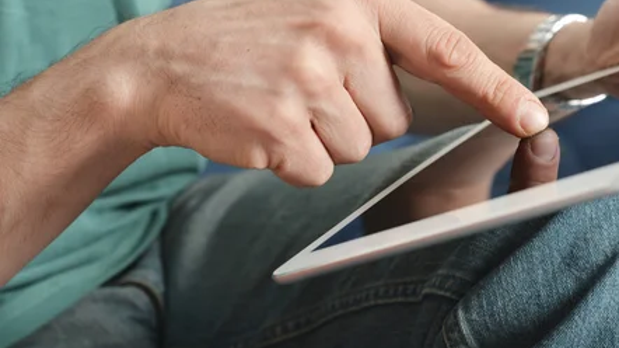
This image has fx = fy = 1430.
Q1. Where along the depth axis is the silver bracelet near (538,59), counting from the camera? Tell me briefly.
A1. The camera is 0.825 m from the silver bracelet near (538,59).

